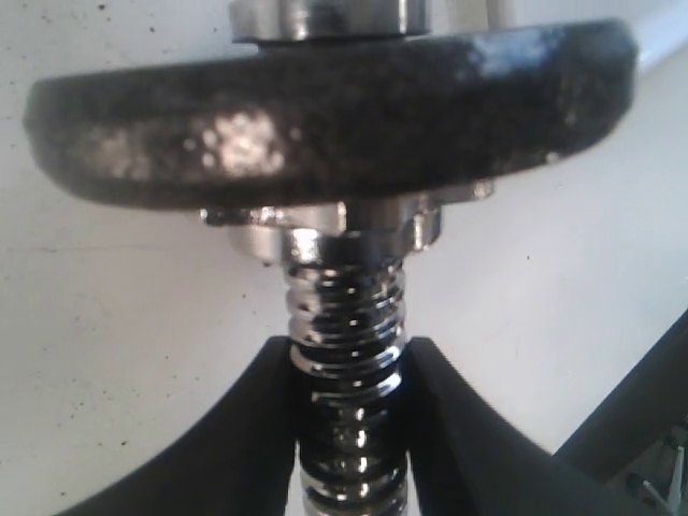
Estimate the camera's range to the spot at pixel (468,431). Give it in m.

0.072

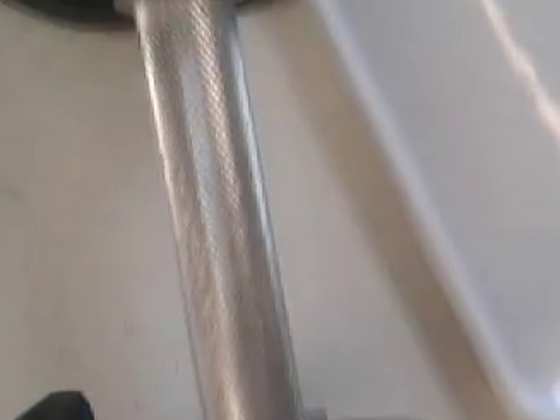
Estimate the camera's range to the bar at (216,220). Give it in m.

0.198

